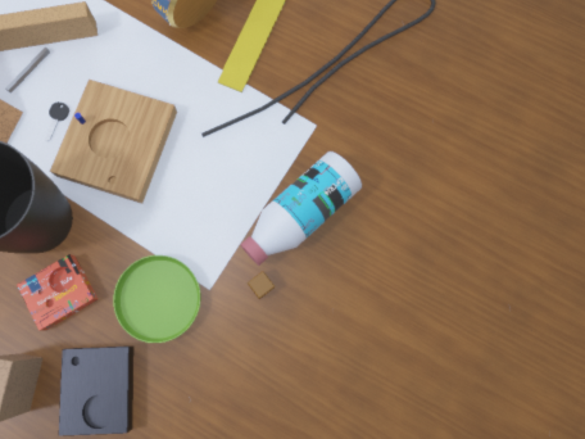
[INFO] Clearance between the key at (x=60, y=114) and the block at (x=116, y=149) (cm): 1.6 cm
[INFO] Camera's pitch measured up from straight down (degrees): 12 degrees
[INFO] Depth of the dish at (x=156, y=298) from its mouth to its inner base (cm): 1.2 cm
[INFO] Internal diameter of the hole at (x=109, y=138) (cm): 4.7 cm
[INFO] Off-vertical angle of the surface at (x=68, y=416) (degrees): 90 degrees
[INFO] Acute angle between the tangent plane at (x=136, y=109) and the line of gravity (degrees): 90 degrees
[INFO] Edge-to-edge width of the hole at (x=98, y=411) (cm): 3.2 cm
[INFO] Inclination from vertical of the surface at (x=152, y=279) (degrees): 90 degrees
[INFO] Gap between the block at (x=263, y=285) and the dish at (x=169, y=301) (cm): 5.0 cm
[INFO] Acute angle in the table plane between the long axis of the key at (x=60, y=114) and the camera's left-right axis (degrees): 73 degrees
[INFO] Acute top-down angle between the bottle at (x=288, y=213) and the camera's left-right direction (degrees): 43 degrees
